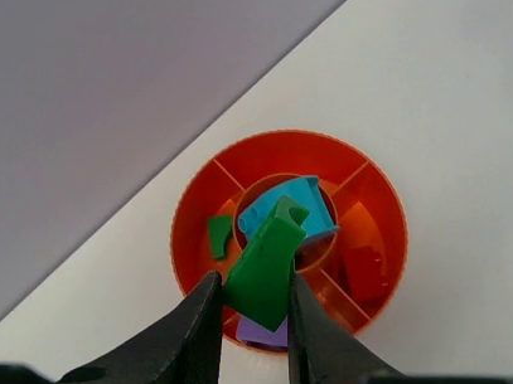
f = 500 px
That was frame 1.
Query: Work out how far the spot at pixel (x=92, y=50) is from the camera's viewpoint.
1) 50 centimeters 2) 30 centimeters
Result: 2)
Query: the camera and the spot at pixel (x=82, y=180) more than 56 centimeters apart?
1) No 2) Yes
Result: 1)
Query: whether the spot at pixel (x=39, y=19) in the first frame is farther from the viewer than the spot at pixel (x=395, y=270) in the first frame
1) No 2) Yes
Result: 1)
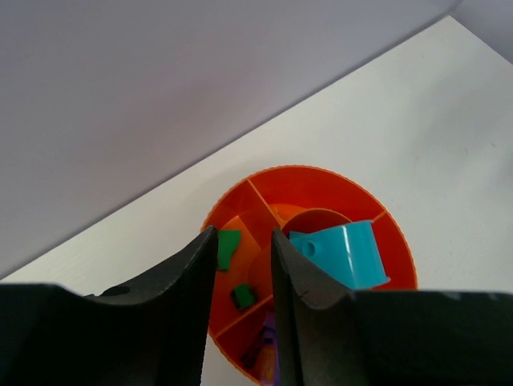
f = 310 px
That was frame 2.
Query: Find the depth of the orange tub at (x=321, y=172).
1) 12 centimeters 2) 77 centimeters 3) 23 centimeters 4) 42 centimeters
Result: 3)
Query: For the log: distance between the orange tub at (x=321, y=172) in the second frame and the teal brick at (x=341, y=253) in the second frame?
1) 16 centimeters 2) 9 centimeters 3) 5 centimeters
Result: 2)
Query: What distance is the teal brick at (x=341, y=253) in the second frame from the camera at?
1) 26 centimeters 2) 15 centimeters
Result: 2)
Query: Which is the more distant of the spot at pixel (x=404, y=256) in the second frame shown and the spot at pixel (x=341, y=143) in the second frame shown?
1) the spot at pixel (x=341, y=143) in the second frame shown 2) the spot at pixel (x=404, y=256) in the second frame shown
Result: 1)
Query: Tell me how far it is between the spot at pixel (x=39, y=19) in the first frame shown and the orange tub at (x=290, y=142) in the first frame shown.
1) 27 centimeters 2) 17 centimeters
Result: 2)
